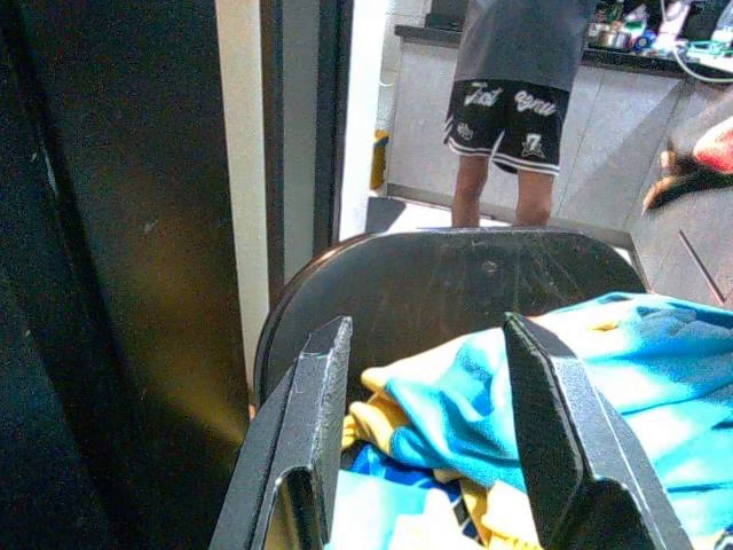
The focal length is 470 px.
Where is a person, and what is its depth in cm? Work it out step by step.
Location: (505, 103)
Edge pixels: (450, 97), (563, 121)
Apparent size = sqrt((563 - 450)**2 + (121 - 97)**2) = 116 px
True size ~ 27.8 cm
Depth = focal length * true size / apparent size = 470 * 27.8 / 116 = 112.6 cm
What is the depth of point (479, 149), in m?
1.175
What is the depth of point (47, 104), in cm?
14.0
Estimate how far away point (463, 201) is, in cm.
129.7
